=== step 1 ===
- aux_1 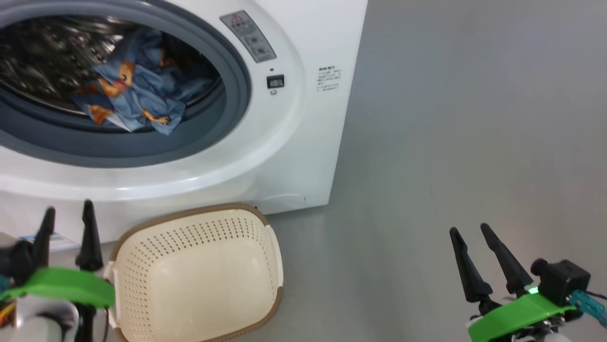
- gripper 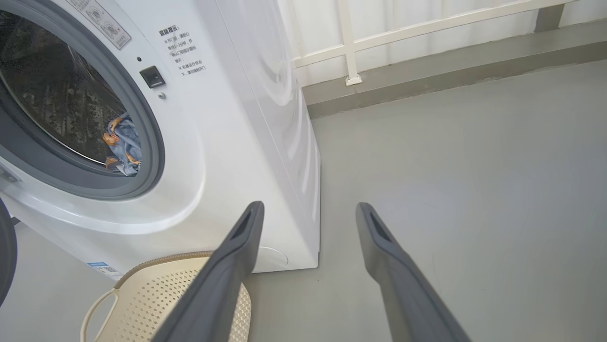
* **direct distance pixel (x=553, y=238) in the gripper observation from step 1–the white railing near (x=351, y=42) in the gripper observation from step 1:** 84 centimeters.
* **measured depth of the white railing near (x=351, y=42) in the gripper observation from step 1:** 89 centimeters.
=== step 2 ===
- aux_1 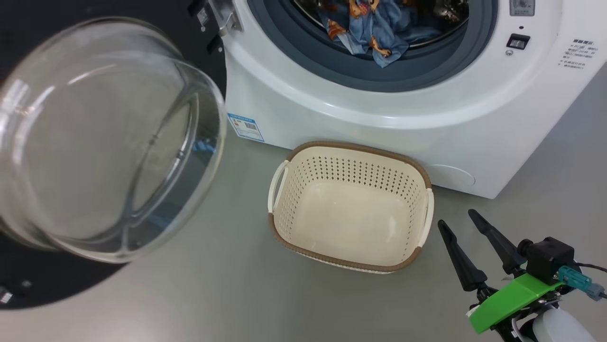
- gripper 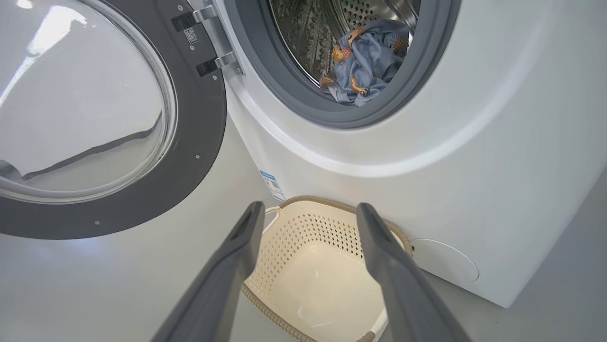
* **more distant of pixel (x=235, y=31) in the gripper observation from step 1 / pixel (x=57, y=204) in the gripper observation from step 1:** Pixel (x=57, y=204) in the gripper observation from step 1.
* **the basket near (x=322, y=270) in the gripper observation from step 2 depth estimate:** 50 centimeters.
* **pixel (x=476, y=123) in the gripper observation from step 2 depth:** 21 centimeters.
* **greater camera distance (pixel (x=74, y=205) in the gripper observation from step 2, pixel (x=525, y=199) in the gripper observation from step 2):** Pixel (x=74, y=205) in the gripper observation from step 2.
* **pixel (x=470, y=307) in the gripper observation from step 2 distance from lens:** 35 centimeters.
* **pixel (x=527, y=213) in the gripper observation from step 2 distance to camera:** 22 centimeters.
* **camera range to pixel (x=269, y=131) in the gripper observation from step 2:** 46 centimeters.
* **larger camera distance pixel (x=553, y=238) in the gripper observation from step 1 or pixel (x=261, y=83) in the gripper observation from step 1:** Pixel (x=553, y=238) in the gripper observation from step 1.
